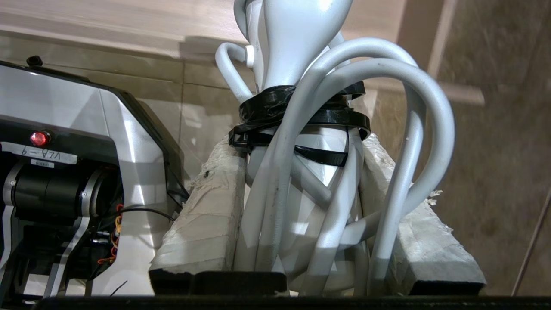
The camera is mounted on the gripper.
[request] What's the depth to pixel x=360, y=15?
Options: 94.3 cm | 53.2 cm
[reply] 53.2 cm
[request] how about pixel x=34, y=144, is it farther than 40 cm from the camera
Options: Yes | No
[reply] Yes
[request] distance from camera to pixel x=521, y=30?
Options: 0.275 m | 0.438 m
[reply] 0.438 m
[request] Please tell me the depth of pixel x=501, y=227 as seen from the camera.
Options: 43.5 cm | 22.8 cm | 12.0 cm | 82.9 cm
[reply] 43.5 cm
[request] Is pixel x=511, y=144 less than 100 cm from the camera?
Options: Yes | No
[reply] Yes
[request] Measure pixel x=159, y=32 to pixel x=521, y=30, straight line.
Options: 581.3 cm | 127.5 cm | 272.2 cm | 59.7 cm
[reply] 59.7 cm
